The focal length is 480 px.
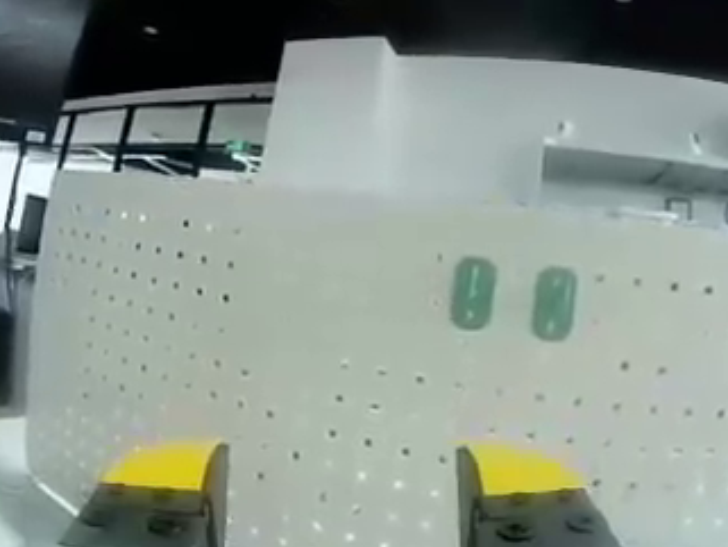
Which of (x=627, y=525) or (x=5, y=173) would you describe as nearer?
(x=627, y=525)

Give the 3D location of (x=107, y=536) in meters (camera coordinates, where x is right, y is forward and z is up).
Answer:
(-0.044, 0.068, -0.049)

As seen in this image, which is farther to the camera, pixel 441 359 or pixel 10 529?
pixel 10 529

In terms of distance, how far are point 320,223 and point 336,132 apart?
2.615 metres

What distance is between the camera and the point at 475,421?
29.0cm

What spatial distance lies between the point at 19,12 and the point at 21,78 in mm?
118

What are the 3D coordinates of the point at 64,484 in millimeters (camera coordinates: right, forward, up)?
(-315, 411, -240)

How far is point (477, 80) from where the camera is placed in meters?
2.760

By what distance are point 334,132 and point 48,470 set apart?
263.4 cm

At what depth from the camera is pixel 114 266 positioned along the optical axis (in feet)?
1.292

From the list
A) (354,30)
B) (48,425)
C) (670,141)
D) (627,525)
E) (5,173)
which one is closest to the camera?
(627,525)

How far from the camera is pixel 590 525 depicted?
0.236 ft

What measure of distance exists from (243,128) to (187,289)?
12.550 ft

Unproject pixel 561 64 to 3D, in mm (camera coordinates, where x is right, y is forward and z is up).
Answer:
(1245, 2591, 1251)

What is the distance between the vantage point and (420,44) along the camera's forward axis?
2.794 meters

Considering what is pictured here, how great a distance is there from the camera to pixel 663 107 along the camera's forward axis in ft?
7.731

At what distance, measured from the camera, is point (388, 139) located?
2.817 meters

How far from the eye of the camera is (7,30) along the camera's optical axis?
50.0cm

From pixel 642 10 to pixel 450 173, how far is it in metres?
1.521

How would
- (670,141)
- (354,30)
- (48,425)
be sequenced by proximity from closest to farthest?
(48,425) < (670,141) < (354,30)

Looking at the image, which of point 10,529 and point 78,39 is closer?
point 10,529

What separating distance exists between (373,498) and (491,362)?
0.124 m

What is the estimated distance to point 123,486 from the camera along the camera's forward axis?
0.289 ft
